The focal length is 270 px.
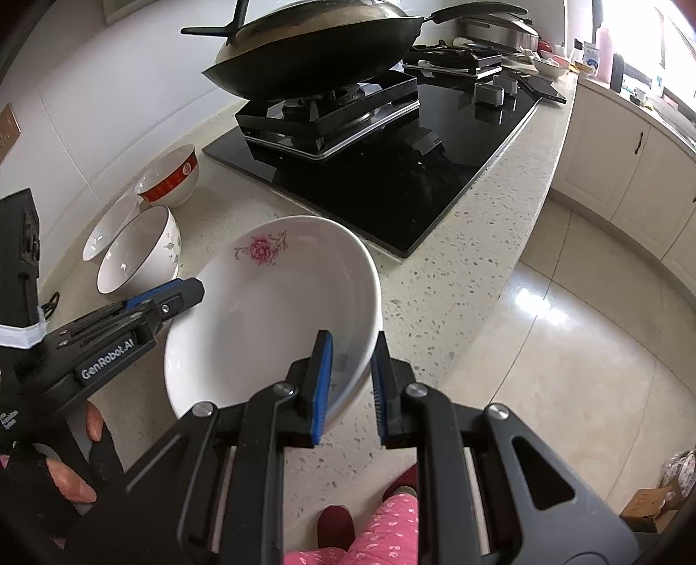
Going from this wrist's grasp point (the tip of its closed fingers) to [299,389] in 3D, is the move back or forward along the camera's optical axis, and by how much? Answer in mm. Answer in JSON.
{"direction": "back", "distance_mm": 48}

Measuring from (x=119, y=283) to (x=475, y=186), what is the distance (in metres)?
0.359

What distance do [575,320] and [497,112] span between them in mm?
1069

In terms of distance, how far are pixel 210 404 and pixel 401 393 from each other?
61 millimetres

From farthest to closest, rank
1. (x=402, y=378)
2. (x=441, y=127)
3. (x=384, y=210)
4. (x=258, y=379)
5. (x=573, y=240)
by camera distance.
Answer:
(x=573, y=240), (x=441, y=127), (x=384, y=210), (x=258, y=379), (x=402, y=378)

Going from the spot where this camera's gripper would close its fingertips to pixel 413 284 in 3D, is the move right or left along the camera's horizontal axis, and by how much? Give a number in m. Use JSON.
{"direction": "right", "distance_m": 0.040}

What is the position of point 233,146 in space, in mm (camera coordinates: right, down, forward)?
(-184, -204, 357)

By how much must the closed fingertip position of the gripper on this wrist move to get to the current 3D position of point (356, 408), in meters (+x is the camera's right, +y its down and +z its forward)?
(0.002, 0.036, 0.006)

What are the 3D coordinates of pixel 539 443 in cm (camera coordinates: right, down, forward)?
(5.3, 4.7, 5.0)

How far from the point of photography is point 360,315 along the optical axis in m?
0.134

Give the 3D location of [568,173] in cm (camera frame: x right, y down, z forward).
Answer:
(120.9, -57.4, 104.3)

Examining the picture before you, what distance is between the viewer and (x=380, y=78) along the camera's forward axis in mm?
320

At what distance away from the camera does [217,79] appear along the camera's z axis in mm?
205

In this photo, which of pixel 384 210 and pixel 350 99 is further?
pixel 350 99

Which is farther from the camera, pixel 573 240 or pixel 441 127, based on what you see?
pixel 573 240

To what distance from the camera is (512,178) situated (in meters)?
0.215

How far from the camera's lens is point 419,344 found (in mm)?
150

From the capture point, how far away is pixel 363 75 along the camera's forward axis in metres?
0.232

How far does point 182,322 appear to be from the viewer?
152mm

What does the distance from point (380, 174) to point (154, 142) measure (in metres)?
0.494

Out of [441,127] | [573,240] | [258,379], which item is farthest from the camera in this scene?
[573,240]

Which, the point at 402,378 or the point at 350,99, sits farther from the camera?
the point at 350,99

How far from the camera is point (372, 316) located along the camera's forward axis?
12.1 centimetres

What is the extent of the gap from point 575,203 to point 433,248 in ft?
5.323

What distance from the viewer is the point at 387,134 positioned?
0.281m

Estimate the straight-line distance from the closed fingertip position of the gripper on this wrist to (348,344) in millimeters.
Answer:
4

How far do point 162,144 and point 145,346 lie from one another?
1.692ft
